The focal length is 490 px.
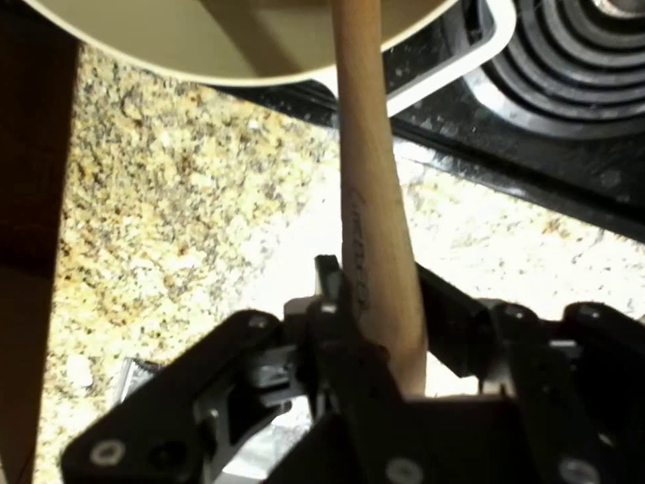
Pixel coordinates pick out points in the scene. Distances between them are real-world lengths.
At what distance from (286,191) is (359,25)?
295mm

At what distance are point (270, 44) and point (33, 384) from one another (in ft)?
4.438

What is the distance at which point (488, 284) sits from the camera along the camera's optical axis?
0.531 metres

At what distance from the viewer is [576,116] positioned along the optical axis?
0.345m

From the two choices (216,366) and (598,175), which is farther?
(598,175)

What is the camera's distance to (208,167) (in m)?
0.435

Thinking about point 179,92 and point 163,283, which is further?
point 163,283

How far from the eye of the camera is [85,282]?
0.519m

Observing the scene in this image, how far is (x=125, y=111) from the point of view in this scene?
400 mm

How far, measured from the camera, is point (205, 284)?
52.3 centimetres

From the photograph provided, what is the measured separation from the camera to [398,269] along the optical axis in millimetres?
143

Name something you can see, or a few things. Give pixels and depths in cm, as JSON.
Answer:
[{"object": "handle", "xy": [370, 181], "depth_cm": 14.9}]

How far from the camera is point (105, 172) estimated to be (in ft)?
1.428

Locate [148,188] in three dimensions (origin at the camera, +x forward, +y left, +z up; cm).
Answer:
(44.7, 16.1, 5.0)

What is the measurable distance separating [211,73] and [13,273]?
158.9 centimetres

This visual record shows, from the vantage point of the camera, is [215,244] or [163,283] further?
[163,283]

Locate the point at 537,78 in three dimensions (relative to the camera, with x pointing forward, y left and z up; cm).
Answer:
(32.9, -13.8, 10.5)

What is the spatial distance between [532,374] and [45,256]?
1.721m
